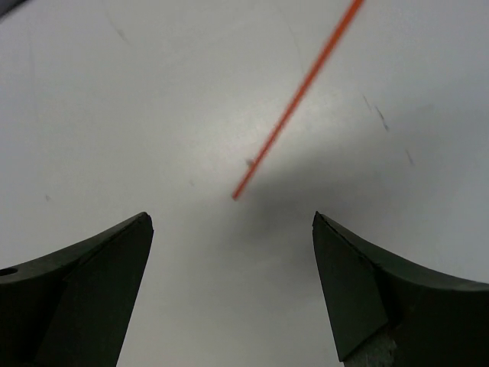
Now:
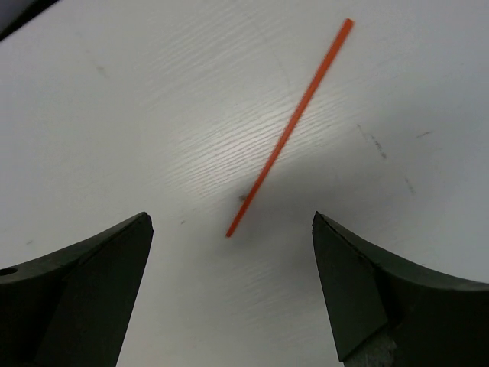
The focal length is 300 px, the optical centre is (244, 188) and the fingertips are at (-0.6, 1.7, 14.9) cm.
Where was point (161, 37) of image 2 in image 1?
[181, 4]
